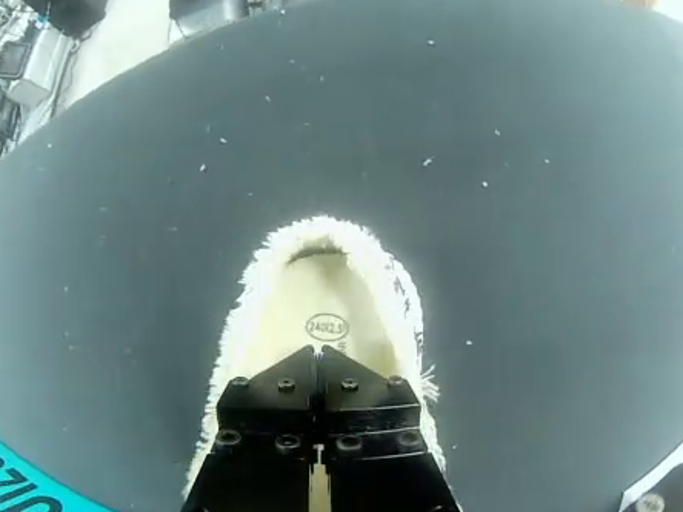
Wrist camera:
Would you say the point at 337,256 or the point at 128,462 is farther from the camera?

The point at 128,462.

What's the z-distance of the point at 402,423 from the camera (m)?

0.075 m.

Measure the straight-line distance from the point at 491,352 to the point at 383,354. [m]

0.072 m.

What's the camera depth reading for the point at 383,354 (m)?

0.109 m.

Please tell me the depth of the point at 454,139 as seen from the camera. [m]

0.153 m.

